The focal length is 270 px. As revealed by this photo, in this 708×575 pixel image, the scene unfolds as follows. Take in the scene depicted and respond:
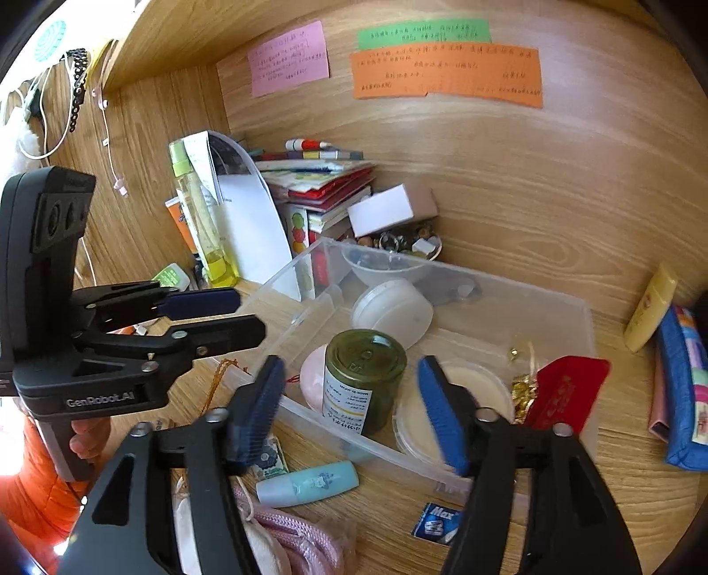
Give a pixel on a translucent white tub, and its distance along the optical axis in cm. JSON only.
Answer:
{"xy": [391, 312], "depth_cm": 20.6}

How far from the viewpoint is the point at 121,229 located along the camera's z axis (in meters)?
0.292

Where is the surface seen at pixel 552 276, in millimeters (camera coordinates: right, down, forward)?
(233, -21, 251)

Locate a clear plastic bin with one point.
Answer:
(589, 327)

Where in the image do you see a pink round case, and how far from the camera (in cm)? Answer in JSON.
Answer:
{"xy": [311, 380], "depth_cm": 18.8}

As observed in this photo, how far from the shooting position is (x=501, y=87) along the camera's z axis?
17.3 cm

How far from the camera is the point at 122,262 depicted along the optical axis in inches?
12.05

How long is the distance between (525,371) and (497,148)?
21.6cm

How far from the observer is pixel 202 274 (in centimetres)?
39.1

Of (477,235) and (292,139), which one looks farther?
(292,139)

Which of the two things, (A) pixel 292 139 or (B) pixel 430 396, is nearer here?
(B) pixel 430 396

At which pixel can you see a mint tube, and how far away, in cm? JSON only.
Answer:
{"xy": [307, 484], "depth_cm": 15.0}

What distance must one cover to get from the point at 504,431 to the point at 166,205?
461mm

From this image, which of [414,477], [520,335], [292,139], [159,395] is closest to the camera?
[159,395]

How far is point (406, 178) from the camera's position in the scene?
29.5 centimetres

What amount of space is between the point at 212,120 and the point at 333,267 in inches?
13.86

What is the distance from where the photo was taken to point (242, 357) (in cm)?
21.5

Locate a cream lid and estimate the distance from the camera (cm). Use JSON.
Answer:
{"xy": [486, 389], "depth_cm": 13.3}

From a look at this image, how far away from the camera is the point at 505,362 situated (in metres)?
0.216

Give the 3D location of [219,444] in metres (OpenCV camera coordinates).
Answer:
(-0.037, 0.042, 0.063)

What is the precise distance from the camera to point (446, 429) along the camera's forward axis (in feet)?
0.252

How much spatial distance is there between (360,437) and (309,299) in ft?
0.573

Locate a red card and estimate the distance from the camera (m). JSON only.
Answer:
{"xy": [562, 393], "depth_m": 0.123}
